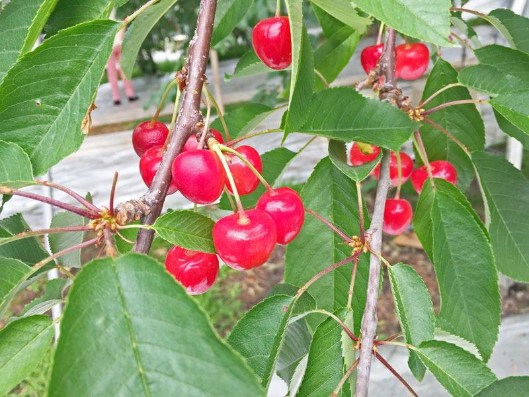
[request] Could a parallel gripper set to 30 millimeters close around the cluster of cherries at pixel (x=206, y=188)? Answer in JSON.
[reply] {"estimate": false}
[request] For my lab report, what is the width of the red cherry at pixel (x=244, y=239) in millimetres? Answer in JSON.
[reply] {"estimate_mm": 22}
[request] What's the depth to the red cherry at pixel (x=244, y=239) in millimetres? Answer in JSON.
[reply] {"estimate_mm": 256}
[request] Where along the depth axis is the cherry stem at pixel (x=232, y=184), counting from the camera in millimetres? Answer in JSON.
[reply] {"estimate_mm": 259}
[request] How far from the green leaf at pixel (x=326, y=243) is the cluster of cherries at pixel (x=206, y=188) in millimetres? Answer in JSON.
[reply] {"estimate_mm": 115}
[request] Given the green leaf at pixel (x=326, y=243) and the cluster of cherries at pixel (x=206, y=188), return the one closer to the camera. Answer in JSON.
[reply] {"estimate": "cluster of cherries"}
